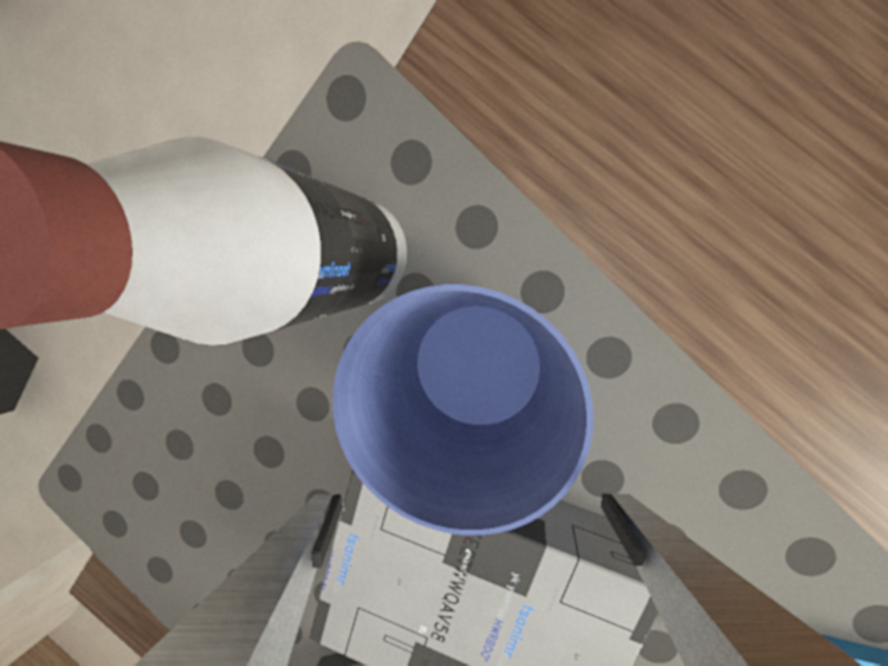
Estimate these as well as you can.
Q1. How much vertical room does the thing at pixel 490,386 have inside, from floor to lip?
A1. 2.6in.

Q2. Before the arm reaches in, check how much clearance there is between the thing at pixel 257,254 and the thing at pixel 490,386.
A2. 0.5in.

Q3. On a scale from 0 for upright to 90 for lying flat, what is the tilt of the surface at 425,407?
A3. 14 deg.

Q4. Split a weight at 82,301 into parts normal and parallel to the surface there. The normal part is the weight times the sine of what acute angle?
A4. 0 deg.

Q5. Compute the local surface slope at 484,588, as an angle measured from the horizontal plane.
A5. 0 deg.

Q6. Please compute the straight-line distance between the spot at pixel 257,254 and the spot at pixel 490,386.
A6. 5.3in.

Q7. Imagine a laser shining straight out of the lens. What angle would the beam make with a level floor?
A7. 75 deg.

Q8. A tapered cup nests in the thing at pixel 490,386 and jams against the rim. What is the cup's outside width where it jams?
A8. 3.4in.

